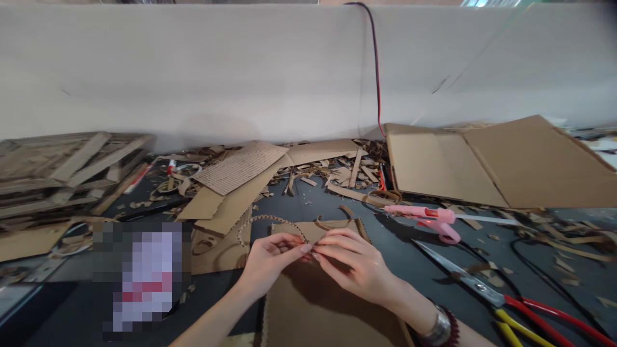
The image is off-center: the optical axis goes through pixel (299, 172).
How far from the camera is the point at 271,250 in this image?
0.753 ft

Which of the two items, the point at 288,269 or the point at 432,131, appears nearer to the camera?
the point at 288,269

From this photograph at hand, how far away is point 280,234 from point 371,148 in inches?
18.88

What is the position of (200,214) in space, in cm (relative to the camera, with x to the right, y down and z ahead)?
(-20.5, 11.5, 31.7)

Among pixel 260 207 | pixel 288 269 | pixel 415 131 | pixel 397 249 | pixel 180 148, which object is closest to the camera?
pixel 288 269

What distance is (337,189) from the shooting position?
0.40 m

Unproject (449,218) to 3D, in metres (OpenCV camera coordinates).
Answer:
(0.242, 0.097, 0.244)

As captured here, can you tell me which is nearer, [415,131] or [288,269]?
[288,269]

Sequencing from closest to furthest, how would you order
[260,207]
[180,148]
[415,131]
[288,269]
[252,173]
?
[288,269] < [260,207] < [252,173] < [415,131] < [180,148]

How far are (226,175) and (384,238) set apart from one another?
0.42 meters

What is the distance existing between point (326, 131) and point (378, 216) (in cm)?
38.6

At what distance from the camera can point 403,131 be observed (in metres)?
0.49

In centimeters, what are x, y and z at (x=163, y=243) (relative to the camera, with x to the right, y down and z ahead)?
(-23.4, 16.1, 26.3)

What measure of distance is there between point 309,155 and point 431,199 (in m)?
0.35

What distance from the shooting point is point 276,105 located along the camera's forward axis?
1.384 feet

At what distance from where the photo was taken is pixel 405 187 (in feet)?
1.18

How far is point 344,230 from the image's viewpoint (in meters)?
0.22

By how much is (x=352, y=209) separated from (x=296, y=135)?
0.37 meters

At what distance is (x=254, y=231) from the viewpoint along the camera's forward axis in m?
0.32

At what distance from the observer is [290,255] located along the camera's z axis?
7.93 inches

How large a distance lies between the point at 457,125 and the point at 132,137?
107.1 cm

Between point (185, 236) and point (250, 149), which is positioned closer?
point (185, 236)

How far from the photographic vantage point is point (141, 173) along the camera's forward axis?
0.47 meters
